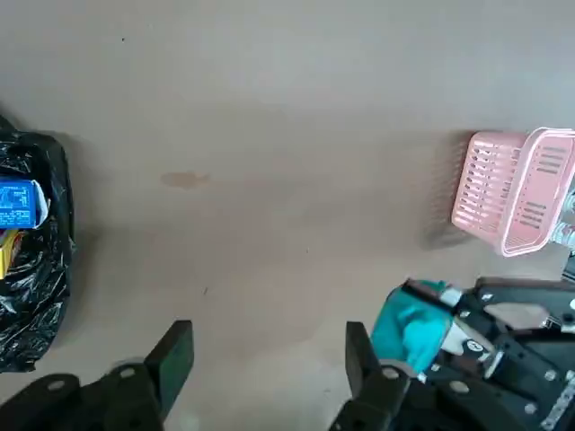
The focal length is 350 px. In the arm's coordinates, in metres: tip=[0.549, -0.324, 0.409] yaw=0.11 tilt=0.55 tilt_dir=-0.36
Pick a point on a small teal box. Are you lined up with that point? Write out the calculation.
Small teal box: at (16, 192)
Going straight down, the gripper lands at: (149, 167)
Gap right in the picture ≈ -0.149 m
Gap up in the picture ≈ -0.001 m
Picture right, in the arm's axes = (cos(yaw), sin(yaw)) = (cos(0.11), sin(0.11)) = (0.994, 0.110)
Picture up, in the arm's axes = (-sin(yaw), cos(yaw)) = (-0.110, 0.994)
Move = gap right × picture right + gap up × picture up = -0.149 × (0.994, 0.110) + (-0.001) × (-0.110, 0.994) = (-0.148, -0.017) m
New position = tip + move = (0.549, -0.324) + (-0.148, -0.017) = (0.401, -0.341) m
Length of the move = √((-0.148)² + (-0.017)²) = 0.149 m
Lined up (within 0.02 m)? 0.149 ≥ 0.02, so no
